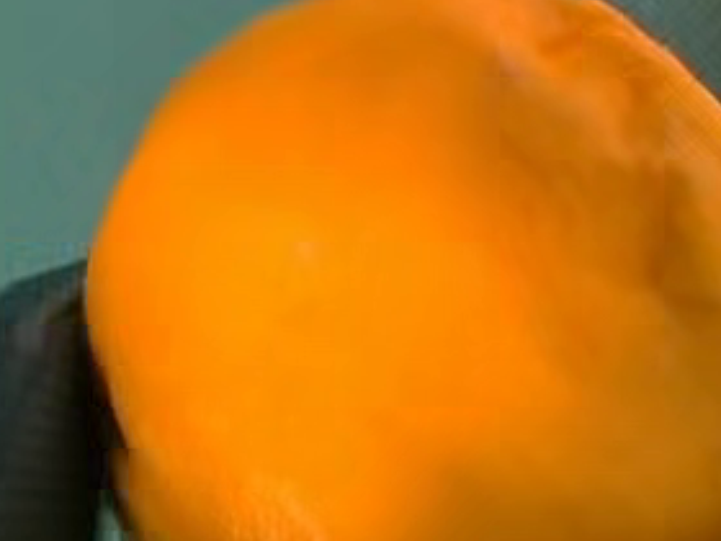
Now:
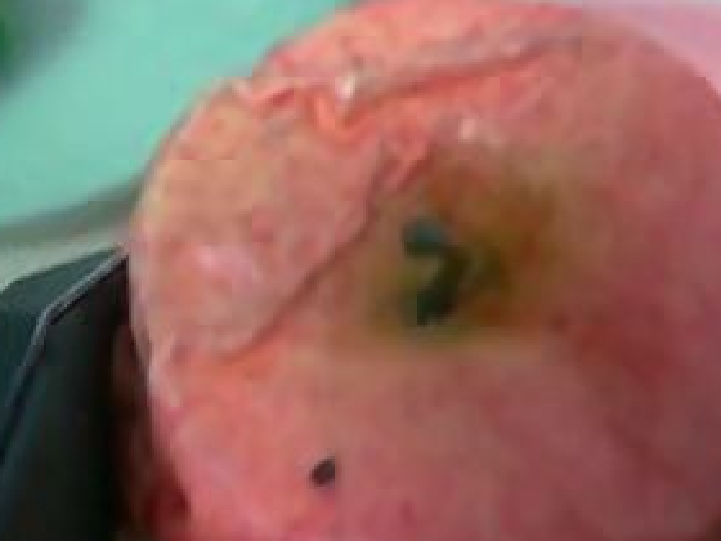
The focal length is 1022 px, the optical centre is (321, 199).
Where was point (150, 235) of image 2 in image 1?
moved
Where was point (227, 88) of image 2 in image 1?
moved
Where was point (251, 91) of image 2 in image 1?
moved
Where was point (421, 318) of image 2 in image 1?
moved
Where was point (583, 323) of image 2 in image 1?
moved
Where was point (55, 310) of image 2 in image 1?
on the gripper
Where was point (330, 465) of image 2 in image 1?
moved
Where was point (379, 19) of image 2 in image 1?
moved
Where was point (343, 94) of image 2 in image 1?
moved
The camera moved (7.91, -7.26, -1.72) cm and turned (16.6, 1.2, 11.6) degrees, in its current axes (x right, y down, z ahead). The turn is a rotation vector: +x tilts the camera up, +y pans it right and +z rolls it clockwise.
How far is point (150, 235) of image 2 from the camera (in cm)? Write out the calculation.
Same point in image 1: it moved, so can't triangulate
Estimated depth ~ 8.3 cm
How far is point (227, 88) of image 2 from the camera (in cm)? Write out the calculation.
Same point in image 1: it moved, so can't triangulate
Estimated depth ~ 9.2 cm
